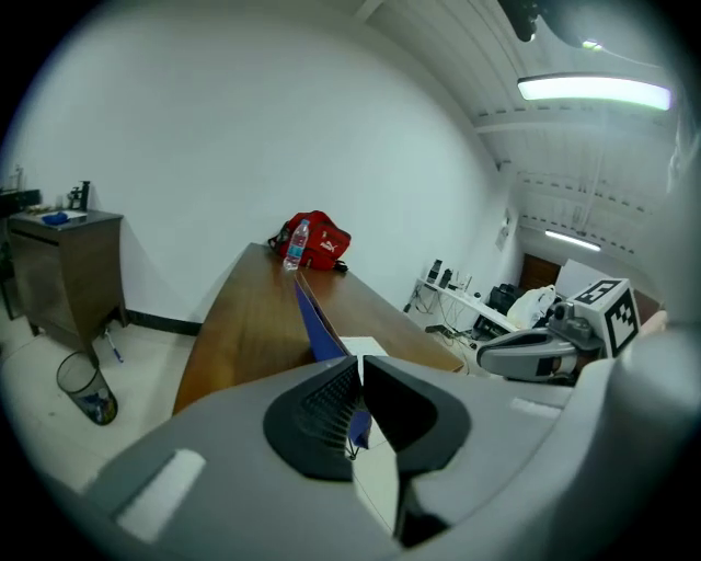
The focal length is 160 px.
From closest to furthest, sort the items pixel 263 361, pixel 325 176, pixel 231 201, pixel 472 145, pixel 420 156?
pixel 263 361
pixel 231 201
pixel 325 176
pixel 420 156
pixel 472 145

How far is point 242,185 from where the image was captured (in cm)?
72.9

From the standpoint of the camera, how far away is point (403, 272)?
1501 millimetres

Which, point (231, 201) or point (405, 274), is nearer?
point (231, 201)

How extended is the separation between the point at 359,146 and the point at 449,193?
1.037 m

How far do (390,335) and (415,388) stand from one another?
388 mm

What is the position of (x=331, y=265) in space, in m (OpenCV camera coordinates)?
(-0.118, -0.073, 0.864)

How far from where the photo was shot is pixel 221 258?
0.815 m

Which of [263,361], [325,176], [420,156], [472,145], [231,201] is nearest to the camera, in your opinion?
[263,361]

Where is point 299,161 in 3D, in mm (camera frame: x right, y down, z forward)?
(-309, -676, 807)

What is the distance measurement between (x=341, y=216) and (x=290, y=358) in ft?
3.172

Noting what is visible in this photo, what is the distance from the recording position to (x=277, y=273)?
59.0cm

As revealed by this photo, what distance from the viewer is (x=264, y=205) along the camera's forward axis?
822mm

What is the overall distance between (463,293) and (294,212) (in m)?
1.588

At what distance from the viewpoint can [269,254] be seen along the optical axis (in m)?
0.782

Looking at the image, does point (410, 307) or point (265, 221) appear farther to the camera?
point (410, 307)

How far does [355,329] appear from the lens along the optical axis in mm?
408

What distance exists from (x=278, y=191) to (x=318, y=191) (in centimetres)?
23.2

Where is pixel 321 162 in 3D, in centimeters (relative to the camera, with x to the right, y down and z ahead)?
(-19.2, -69.7, 85.9)

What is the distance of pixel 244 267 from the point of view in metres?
0.524

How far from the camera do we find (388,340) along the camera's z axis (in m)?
0.405

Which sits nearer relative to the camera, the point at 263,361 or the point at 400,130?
the point at 263,361

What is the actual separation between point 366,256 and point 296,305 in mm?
901
